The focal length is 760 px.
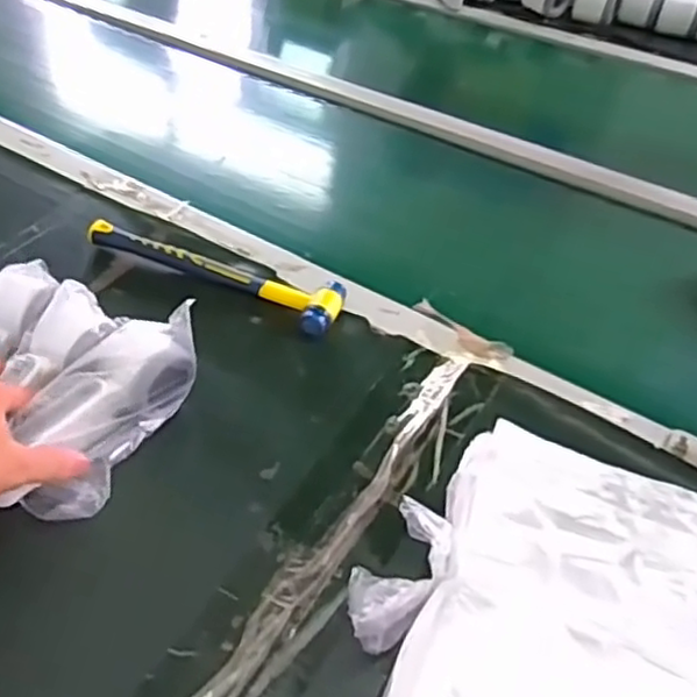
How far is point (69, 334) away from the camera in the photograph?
0.533m

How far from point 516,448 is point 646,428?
16.5 cm

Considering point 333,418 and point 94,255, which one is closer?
point 333,418

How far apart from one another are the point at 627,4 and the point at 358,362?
2.806 ft

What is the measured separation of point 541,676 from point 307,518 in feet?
0.561

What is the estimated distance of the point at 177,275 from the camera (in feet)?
2.204

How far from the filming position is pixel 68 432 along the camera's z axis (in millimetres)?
509

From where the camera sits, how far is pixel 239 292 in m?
0.652

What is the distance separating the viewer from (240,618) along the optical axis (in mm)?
464

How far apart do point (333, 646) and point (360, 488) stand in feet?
0.386

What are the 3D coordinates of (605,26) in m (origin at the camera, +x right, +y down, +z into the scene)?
(0.369, -0.478, 1.172)

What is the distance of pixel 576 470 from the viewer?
499 mm

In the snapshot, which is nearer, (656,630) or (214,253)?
(656,630)

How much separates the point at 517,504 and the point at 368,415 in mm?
143

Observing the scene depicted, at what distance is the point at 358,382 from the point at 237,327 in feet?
0.366

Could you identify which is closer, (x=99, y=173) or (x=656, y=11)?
(x=99, y=173)

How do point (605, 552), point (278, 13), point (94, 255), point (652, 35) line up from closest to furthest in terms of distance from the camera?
point (605, 552)
point (94, 255)
point (652, 35)
point (278, 13)

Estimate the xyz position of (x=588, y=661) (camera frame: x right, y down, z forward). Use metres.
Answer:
(0.117, 0.158, 0.424)

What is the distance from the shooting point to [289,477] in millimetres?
543

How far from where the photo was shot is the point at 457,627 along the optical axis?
1.383 ft

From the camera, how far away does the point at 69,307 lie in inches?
20.72

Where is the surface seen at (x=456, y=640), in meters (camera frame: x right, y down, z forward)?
(0.052, 0.149, 0.417)

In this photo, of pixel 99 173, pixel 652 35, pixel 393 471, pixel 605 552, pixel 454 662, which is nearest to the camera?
pixel 454 662
